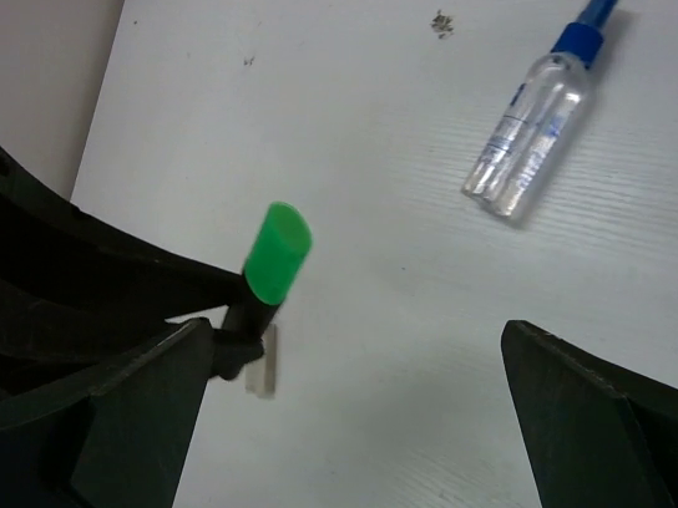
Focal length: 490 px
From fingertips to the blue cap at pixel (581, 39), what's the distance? 21.1 centimeters away.
